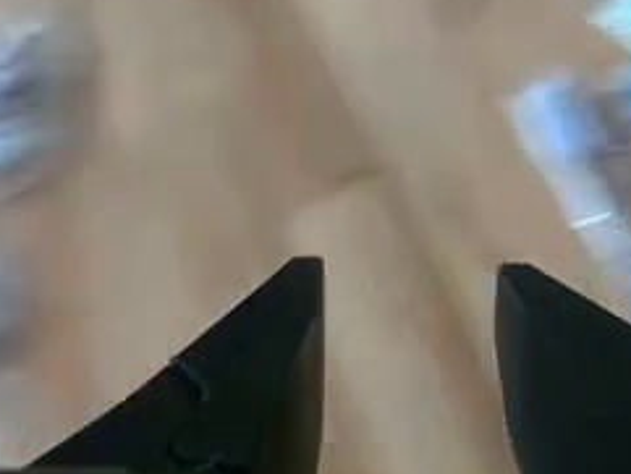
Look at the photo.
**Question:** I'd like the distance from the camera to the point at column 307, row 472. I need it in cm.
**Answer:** approx. 9.0 centimeters

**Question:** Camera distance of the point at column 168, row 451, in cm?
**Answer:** approx. 6.3 centimeters

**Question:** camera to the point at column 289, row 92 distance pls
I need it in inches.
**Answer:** approx. 13.4 inches

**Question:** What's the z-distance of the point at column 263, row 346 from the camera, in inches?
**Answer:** approx. 3.2 inches

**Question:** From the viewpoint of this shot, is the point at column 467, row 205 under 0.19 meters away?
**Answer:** no

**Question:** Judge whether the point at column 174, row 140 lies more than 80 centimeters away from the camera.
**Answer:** no

